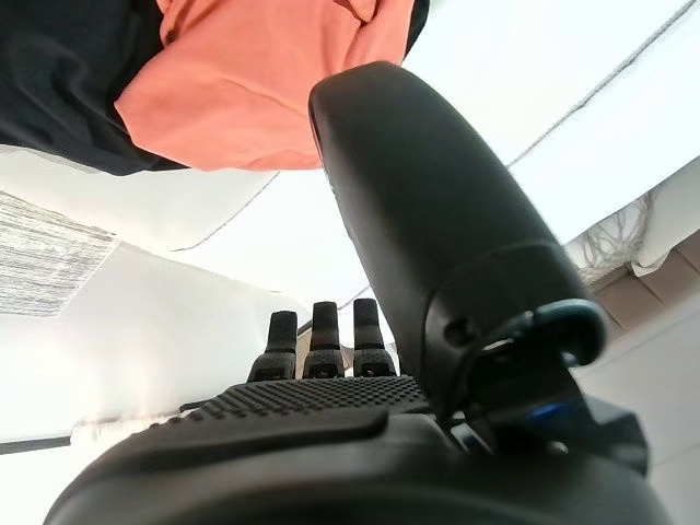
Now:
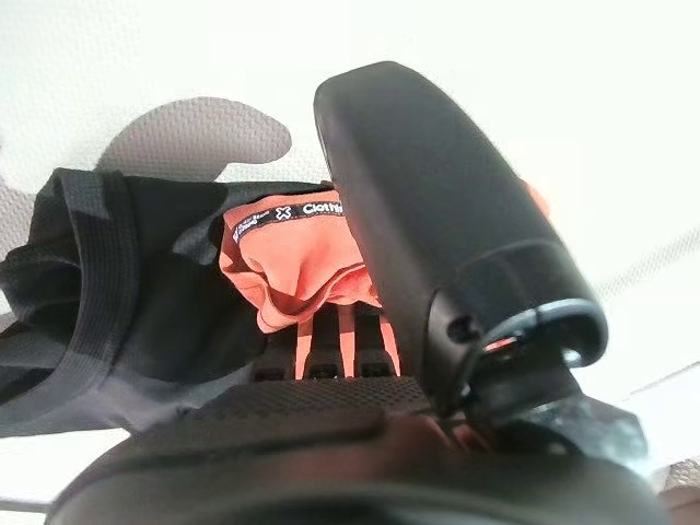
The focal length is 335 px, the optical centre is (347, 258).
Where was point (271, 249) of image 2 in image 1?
out of view
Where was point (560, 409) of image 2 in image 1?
on the gripper
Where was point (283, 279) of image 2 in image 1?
out of view
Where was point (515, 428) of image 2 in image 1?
on the gripper
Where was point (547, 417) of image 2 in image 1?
on the gripper
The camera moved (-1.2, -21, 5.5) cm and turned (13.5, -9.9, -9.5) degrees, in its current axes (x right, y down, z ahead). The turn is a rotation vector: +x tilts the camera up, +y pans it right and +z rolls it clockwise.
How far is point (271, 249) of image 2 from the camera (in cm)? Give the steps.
Match in image 1: out of view, so can't triangulate
Depth ≈ 12.9 cm
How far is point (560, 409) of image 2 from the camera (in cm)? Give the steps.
Match in image 1: it moves with the camera, so can't triangulate
Depth ≈ 5.0 cm
